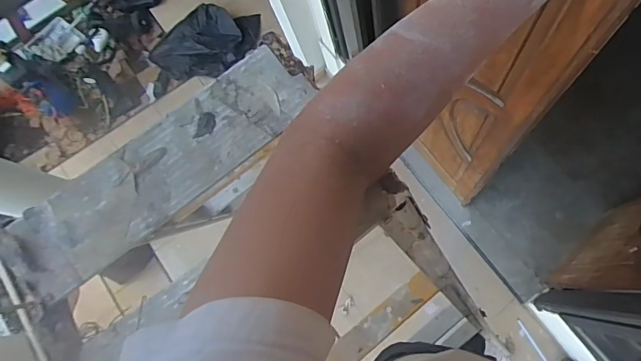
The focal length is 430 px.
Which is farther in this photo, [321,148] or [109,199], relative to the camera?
[109,199]

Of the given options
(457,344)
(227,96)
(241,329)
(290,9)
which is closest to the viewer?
(241,329)

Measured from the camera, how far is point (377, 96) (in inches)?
11.55

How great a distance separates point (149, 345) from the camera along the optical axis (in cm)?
23.0

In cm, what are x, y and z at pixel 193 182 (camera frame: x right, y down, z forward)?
(-10.4, 0.0, 38.9)

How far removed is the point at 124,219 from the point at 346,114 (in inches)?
8.59

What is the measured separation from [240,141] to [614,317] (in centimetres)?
177.0

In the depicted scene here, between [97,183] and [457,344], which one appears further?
[457,344]

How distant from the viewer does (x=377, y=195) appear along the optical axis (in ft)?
1.131

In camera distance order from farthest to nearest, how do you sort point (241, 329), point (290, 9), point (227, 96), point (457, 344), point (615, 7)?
point (290, 9) > point (457, 344) > point (615, 7) > point (227, 96) > point (241, 329)

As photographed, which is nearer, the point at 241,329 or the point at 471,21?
the point at 241,329

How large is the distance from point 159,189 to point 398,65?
23.0cm

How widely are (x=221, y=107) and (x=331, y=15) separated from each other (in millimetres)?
1924

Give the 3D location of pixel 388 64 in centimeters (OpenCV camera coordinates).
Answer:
(4.9, -8.2, 29.6)

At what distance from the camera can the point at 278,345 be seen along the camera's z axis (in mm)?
214

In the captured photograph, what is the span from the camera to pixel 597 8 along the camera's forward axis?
0.742 meters

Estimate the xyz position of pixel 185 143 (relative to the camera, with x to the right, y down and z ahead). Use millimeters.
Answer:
(-111, -33, 393)

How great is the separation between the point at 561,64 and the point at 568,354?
2.002 m

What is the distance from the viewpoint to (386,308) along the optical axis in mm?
624

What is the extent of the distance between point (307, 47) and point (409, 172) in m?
1.006

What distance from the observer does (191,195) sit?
38.7 centimetres

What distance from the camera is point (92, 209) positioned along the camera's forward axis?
15.67 inches

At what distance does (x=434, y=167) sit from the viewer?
2660mm
